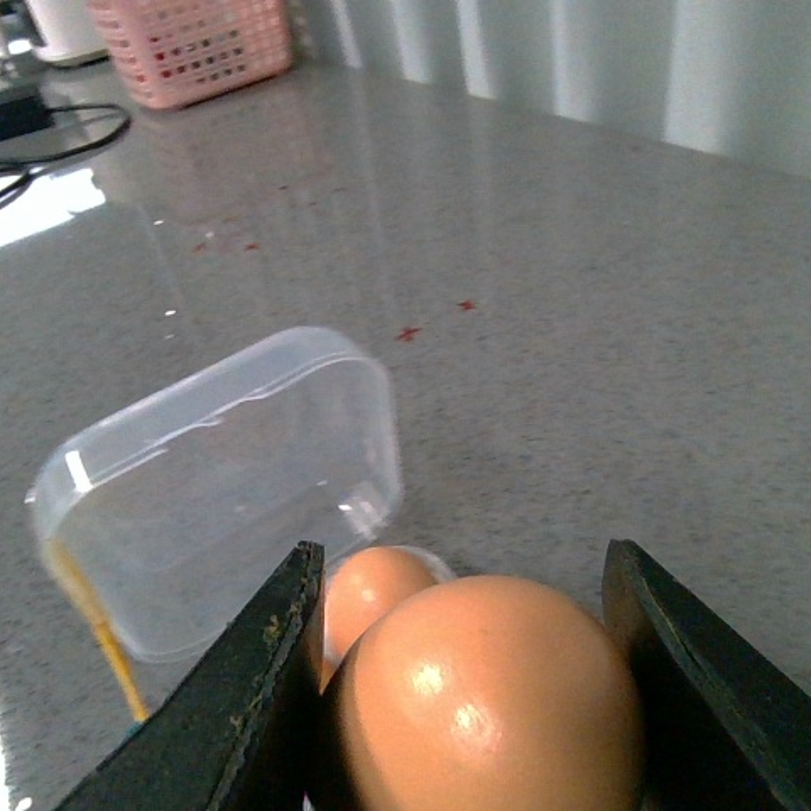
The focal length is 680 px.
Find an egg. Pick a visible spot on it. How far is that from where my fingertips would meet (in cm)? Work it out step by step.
Where the fingertips would meet: at (448, 564), depth ~ 10.0 cm
Egg: at (485, 696), depth ~ 7.2 cm
Forward = object depth - fingertip depth = 7.2 - 10.0 = -2.8 cm
Right of the fingertips ~ 0.2 cm
Down from the fingertips ~ 0.8 cm
Total distance = sqrt(forward**2 + right**2 + down**2) = sqrt((-2.8)**2 + 0.2**2 + 0.8**2) = 2.9 cm
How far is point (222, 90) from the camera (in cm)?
96.9
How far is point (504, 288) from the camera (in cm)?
44.8
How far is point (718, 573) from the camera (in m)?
0.258
